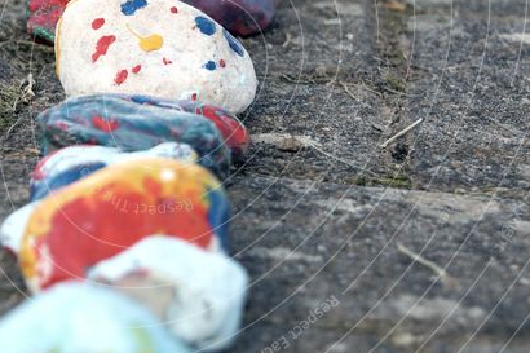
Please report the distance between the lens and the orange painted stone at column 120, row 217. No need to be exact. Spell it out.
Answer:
Fifty-two centimetres.
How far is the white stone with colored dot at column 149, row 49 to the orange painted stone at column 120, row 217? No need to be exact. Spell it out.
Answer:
Nine centimetres.
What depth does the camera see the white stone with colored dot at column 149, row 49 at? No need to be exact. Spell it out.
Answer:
Sixty centimetres.
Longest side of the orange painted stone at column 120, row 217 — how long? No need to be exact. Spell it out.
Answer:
Six centimetres.
